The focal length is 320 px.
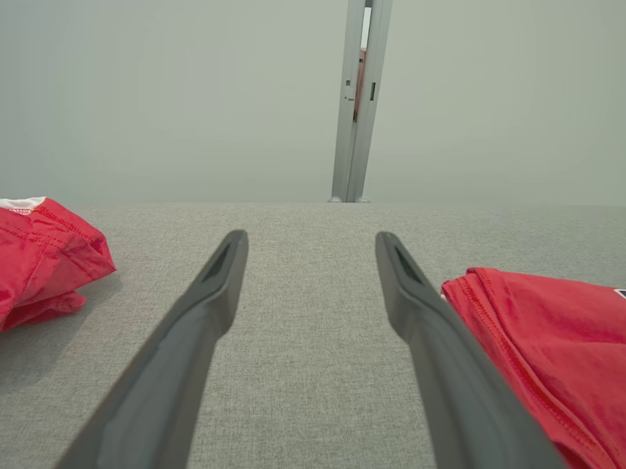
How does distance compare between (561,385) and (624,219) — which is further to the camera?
(624,219)

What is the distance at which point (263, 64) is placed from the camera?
60.8cm

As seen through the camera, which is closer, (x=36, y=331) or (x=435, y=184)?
(x=36, y=331)

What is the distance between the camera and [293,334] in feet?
0.795

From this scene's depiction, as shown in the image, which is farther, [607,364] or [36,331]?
[36,331]

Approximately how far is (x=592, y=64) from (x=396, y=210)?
2.099 ft

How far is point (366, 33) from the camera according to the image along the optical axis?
605 mm

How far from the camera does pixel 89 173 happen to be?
2.240ft

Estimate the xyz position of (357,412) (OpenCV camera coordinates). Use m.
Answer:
(0.027, 0.110, 0.198)

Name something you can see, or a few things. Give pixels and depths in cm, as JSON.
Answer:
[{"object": "wall", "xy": [141, 98], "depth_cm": 61.4}]

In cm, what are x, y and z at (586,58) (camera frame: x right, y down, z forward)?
(58.5, -37.7, 66.2)

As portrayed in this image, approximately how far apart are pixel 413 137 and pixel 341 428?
658mm

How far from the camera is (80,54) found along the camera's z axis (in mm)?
560

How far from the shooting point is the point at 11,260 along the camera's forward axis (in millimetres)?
193

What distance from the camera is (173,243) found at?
0.336m

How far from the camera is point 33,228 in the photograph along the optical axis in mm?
211

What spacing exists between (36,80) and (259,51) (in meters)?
0.446

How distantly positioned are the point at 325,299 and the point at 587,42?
2.680 ft
